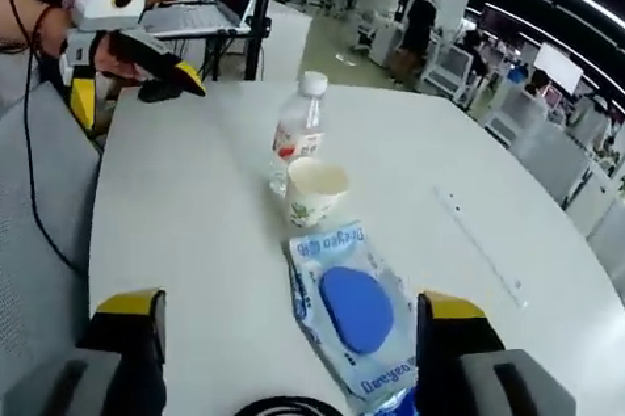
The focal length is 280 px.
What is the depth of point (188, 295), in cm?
26.4
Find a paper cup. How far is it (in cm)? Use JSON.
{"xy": [317, 184], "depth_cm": 31.9}
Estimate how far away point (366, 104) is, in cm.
74.3
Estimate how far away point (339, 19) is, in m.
4.807
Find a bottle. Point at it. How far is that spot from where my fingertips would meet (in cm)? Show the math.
Where the fingertips would meet: pixel (310, 288), depth ≈ 12.8 cm
Bottle: pixel (298, 134), depth ≈ 33.4 cm
Forward = object depth − fingertip depth = 33.4 − 12.8 = 20.6 cm
Right of the fingertips ≈ 0.2 cm
Down from the fingertips ≈ -10.5 cm
Total distance = √(forward² + right² + down²) = √(20.6² + 0.2² + (-10.5)²) = 23.1 cm
